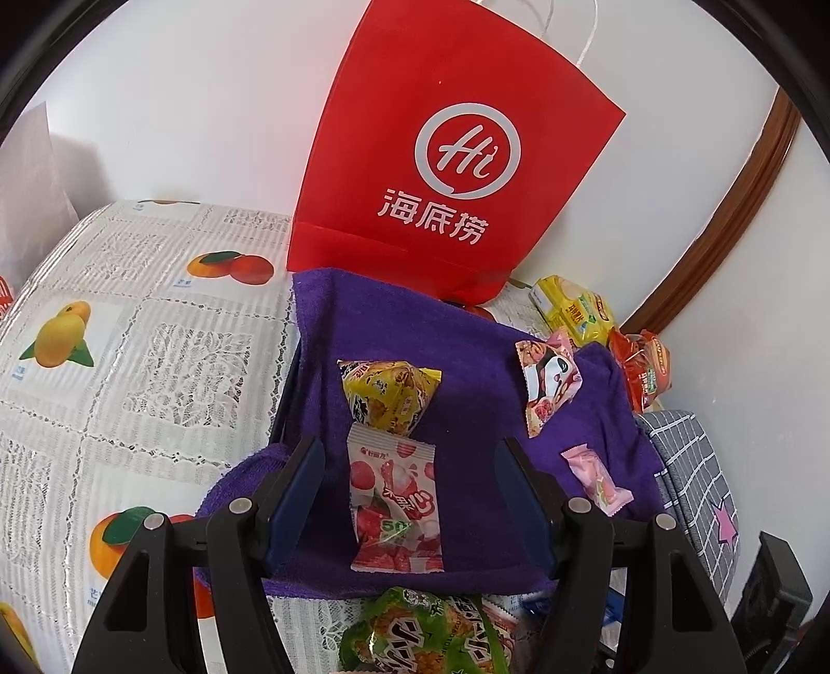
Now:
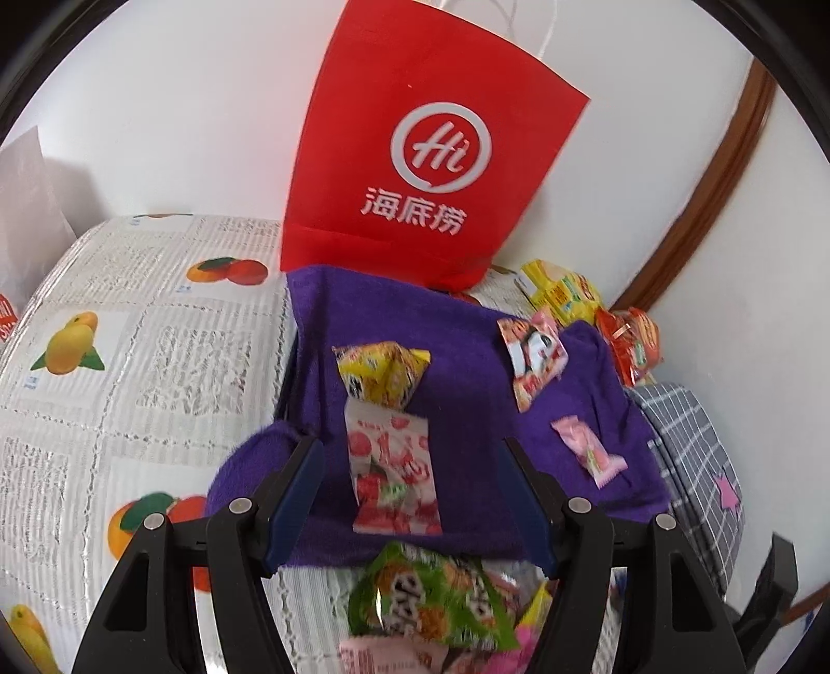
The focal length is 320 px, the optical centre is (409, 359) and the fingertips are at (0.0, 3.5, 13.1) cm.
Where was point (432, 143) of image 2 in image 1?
[459, 146]
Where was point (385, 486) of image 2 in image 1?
[387, 522]
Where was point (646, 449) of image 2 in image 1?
[652, 480]
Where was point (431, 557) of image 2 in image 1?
[433, 602]
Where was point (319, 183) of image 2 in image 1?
[334, 180]
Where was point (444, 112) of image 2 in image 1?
[474, 113]
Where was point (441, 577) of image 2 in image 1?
[442, 622]
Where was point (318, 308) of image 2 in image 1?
[324, 315]
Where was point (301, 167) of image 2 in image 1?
[315, 162]
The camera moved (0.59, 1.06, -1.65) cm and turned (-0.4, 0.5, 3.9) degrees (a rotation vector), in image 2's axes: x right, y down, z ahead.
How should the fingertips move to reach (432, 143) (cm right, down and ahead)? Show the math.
Match in image 1: (459, 146)
Lens distortion: too large to triangulate
Estimated depth ~ 21.0 cm
Right of the camera ~ 1.8 cm
Down from the camera ~ -17.1 cm
From the fingertips = (right, down, depth) - fingertips = (1.8, -17.1, 21.0) - (0.0, 3.5, 13.1) = (1.8, -20.6, 7.9) cm
Is that point where the fingertips would close? no
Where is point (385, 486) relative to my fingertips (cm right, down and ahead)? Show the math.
Match in image 1: (387, 522)
Lens distortion: too large to triangulate
Estimated depth ~ 14.5 cm
Right of the camera ~ -1.2 cm
Down from the camera ~ 6.1 cm
From the fingertips = (right, down, depth) - fingertips = (-1.2, 6.1, 14.5) - (0.0, 3.5, 13.1) = (-1.2, 2.6, 1.4) cm
Is that point where the fingertips would close? no
